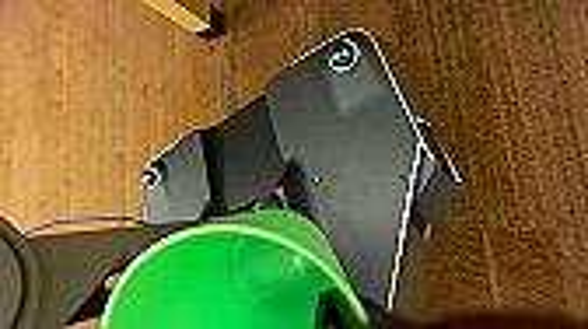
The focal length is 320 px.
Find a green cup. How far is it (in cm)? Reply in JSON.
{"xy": [243, 271], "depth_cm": 17.7}
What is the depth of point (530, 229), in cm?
62.8
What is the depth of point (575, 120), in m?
0.602
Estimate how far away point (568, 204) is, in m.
0.602
